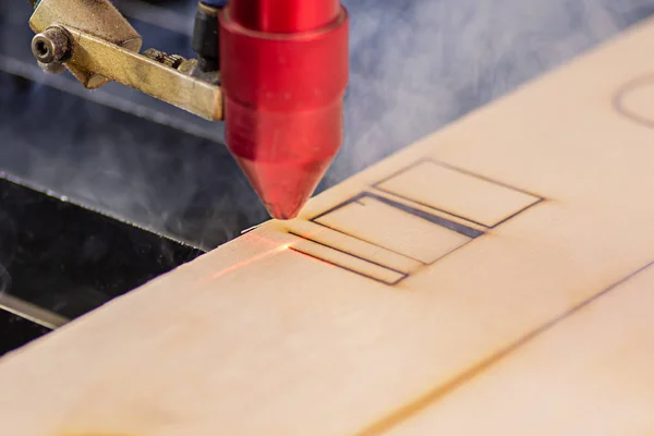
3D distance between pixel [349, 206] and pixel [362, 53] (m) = 0.13
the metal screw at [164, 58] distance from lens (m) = 0.32
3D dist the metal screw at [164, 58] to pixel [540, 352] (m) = 0.09
